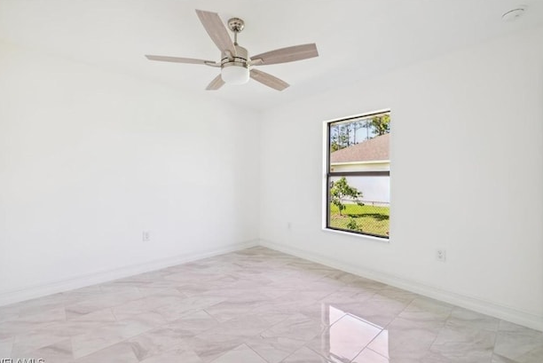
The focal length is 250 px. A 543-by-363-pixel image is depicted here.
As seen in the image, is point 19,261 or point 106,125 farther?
point 106,125

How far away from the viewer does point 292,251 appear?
164 inches

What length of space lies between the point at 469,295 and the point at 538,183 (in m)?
1.16

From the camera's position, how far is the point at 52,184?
2653mm

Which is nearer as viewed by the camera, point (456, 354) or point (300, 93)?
point (456, 354)

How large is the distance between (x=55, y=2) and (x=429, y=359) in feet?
12.2

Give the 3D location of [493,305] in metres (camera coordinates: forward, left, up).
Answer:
(2.30, -2.00, -1.12)

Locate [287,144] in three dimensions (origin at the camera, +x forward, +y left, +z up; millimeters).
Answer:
(4278, -260, 628)

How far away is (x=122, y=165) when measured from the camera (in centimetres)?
314

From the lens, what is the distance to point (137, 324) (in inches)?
82.8

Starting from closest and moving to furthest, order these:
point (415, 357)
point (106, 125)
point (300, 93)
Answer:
point (415, 357), point (106, 125), point (300, 93)

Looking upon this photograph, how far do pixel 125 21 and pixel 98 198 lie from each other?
1.94 m

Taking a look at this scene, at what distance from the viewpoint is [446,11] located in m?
1.98

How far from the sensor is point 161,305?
2431mm

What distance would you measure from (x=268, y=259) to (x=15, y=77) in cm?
363

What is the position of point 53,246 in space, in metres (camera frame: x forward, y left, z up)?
(2.65, 2.33, -0.69)

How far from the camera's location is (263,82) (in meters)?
2.51

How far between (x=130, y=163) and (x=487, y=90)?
3928 mm

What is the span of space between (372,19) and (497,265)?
7.89ft

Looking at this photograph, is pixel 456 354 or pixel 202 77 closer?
pixel 456 354

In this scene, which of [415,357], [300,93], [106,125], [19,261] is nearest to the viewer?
[415,357]

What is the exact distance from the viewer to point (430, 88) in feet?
8.85

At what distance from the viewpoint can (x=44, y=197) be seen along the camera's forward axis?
2608mm
